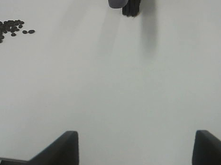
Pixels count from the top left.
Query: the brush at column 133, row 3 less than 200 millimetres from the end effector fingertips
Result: no
